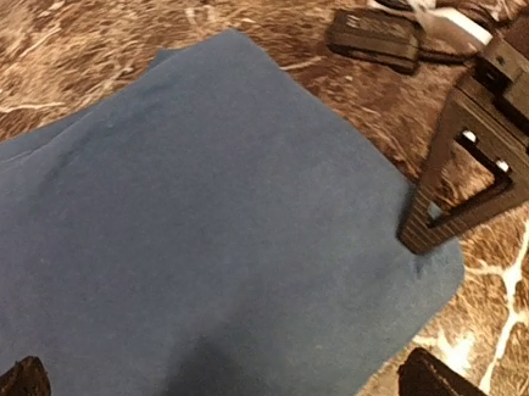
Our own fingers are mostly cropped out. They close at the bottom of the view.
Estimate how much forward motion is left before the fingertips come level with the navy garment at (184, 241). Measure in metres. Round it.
Approximately 0.11 metres
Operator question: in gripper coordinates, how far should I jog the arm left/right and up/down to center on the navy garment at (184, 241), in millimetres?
Left 19 millimetres and down 37 millimetres
